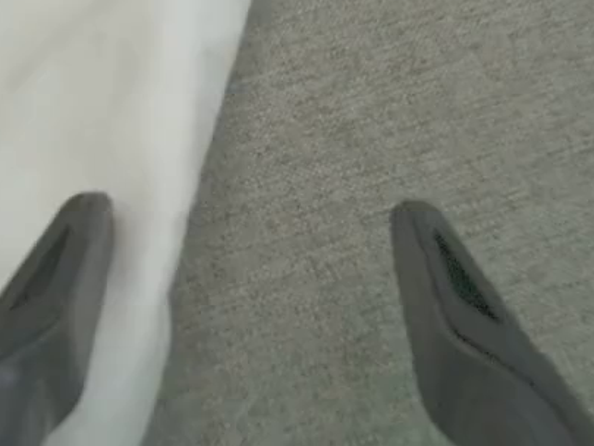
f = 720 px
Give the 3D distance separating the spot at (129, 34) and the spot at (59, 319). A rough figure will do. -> 6 cm
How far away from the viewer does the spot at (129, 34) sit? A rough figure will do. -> 12 cm
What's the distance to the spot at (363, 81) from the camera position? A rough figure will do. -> 13 cm
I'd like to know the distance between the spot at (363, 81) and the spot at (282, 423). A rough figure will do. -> 6 cm
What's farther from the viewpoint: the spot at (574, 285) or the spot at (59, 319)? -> the spot at (574, 285)
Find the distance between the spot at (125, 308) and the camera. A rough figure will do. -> 11 cm
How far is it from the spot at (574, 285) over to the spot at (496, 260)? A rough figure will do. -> 1 cm
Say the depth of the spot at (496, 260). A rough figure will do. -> 12 cm
